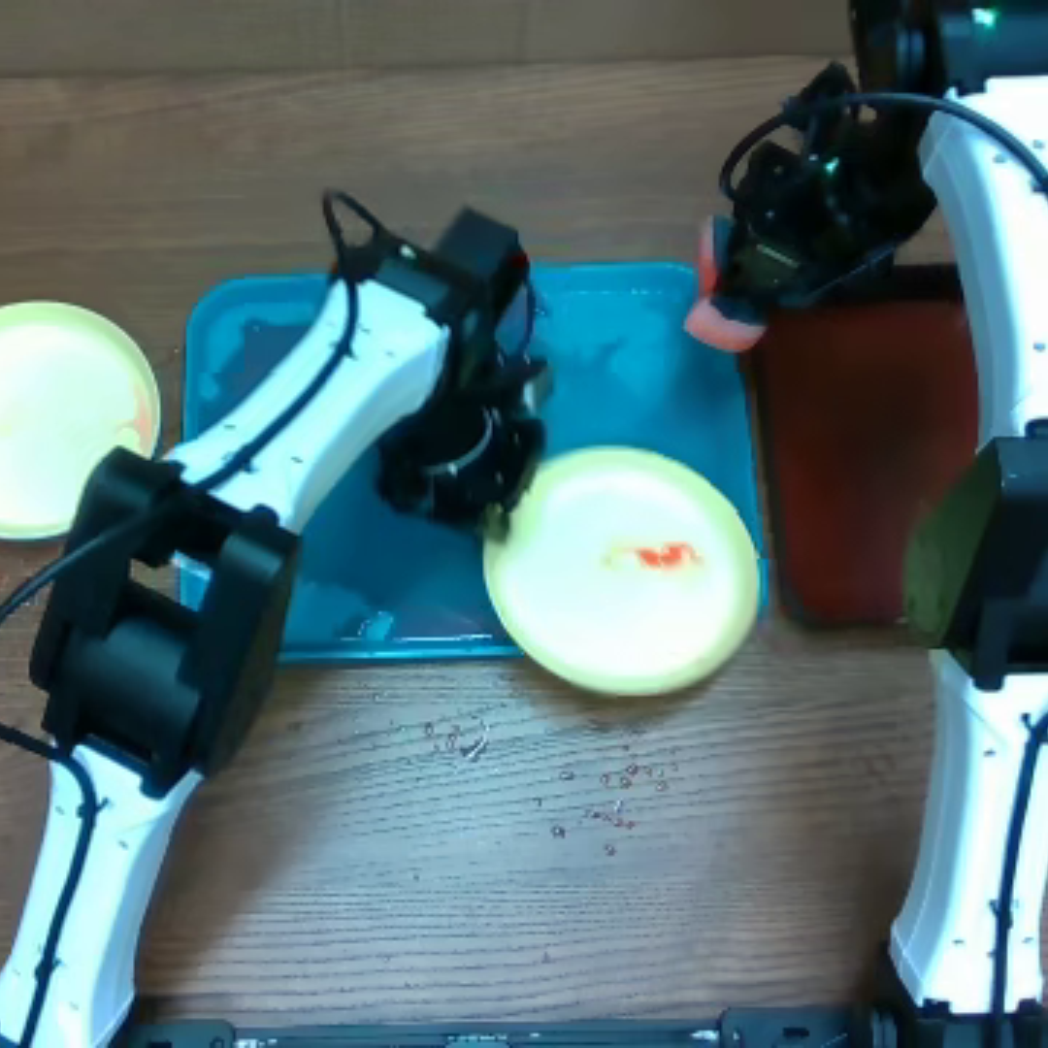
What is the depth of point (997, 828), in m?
0.63
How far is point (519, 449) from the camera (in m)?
0.82
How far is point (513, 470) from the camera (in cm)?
81.7
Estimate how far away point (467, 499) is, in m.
0.82
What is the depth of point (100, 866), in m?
0.61
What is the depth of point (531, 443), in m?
0.82
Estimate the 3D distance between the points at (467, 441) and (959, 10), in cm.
33.9
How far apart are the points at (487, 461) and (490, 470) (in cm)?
0.8
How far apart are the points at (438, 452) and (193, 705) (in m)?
0.29
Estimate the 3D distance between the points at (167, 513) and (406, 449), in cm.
25.9
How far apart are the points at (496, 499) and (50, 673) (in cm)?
32.7
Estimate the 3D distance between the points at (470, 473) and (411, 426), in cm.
5.9
